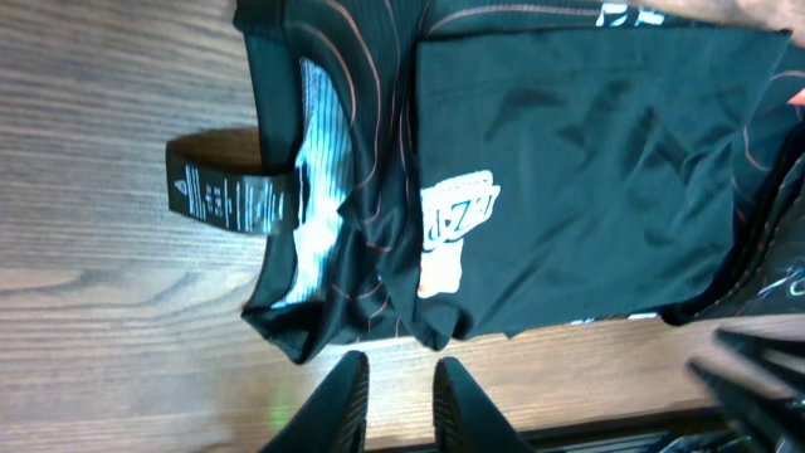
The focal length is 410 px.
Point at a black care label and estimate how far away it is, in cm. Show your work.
Location: (244, 203)
Edge pixels: (167, 185), (300, 207)
Apparent span = √((300 - 167)² + (207 - 185)²) = 135 px
True span ≈ 5.0 cm
Depth = focal length · true span / apparent span = 410 · 5.0 / 135 = 15.2 cm
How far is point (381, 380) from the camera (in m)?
0.277
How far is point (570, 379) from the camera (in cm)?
33.9
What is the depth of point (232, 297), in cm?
19.9
